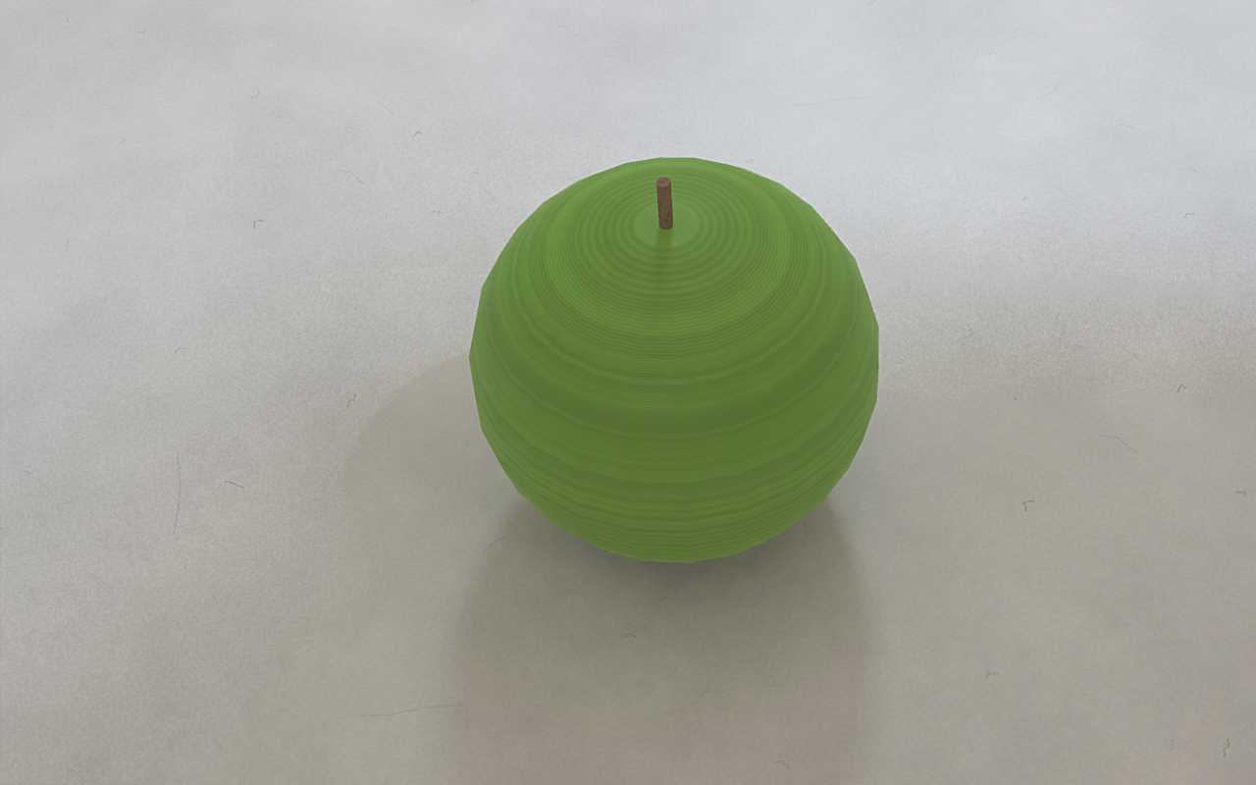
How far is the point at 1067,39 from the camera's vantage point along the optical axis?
464 mm

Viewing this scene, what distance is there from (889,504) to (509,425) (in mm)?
85

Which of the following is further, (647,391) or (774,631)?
(774,631)

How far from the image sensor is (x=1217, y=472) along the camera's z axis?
37.5 centimetres

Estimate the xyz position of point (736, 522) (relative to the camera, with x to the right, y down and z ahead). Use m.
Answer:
(0.019, 0.023, 0.333)

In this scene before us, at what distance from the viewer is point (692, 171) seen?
1.119 feet

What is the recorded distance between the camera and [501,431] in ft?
1.11

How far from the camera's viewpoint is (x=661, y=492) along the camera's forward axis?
32.6 centimetres

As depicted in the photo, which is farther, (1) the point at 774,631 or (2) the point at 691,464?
(1) the point at 774,631

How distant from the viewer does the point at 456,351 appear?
40.8cm

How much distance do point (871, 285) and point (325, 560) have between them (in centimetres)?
13.3

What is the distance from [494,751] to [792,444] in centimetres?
7.9

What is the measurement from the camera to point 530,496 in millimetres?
345

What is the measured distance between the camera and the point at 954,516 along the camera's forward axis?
37.2cm

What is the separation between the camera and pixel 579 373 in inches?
12.69

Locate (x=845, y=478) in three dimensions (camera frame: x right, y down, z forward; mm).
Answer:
(44, 17, 380)

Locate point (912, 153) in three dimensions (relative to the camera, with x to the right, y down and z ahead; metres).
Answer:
(0.067, -0.056, 0.441)

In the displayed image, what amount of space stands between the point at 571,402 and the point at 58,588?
121 mm

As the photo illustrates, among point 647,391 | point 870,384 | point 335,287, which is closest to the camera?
point 647,391

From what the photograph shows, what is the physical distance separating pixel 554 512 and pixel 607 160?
0.13 metres

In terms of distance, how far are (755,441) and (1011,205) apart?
133 mm

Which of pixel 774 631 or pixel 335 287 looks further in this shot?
pixel 335 287

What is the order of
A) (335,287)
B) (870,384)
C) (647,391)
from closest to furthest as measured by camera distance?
(647,391) < (870,384) < (335,287)
